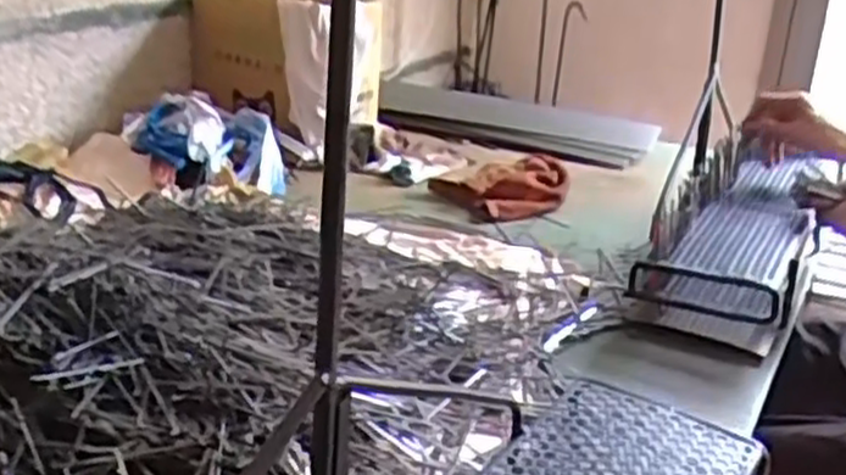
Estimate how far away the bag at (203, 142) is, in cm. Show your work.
Opposite edges: (121, 137), (279, 147)
Physical span: about 24.0 cm
Span in the image = sqrt((279 - 121)^2 + (147 - 137)^2) = 158 px
Focal length: about 900 px
Depth = focal length * physical span / span in the image = 900 * 24.0 / 158 = 136.7 cm
